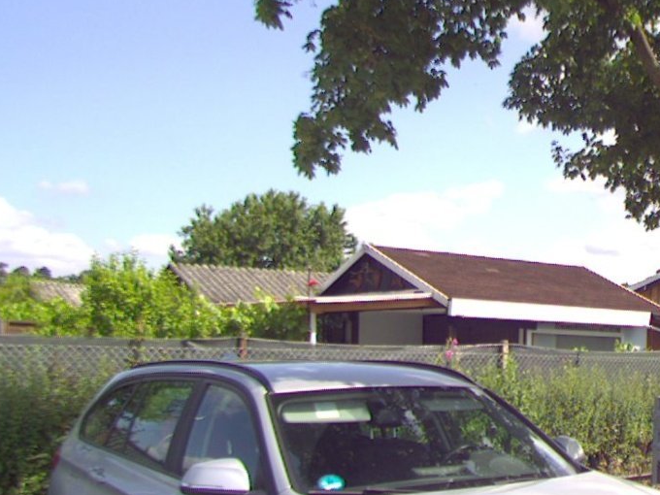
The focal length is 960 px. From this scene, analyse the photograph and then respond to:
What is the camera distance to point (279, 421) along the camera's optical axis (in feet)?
13.5

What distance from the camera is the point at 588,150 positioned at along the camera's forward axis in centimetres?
728

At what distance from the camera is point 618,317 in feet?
47.5

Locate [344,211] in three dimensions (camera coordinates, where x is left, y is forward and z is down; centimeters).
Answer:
(-94, 5305, -186)

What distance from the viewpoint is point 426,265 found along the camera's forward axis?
14496 mm

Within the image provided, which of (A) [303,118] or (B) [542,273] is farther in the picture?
(B) [542,273]

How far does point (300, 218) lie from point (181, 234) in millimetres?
6193

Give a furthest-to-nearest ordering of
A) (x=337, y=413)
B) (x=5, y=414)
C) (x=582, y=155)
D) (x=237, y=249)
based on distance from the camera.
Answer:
(x=237, y=249) > (x=5, y=414) > (x=582, y=155) > (x=337, y=413)

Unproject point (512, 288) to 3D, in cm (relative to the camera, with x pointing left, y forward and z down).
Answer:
(-274, 1434, 57)

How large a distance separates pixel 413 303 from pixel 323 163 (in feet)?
26.7

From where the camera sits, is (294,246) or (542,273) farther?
(294,246)

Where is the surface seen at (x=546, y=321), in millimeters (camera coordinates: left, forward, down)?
(-3239, 14181, 1046)

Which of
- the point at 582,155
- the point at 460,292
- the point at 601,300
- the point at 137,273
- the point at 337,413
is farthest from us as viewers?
the point at 601,300

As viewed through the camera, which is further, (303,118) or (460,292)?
(460,292)

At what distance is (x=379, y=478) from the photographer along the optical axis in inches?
192

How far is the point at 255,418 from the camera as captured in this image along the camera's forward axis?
160 inches

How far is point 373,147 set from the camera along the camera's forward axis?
5.46 m

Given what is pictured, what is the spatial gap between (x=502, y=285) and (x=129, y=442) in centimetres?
991

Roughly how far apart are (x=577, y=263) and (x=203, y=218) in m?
37.9

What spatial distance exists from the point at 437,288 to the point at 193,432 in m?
8.58

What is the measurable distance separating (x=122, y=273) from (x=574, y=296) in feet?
21.5

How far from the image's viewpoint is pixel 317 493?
5.60m

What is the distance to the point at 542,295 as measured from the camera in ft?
46.7
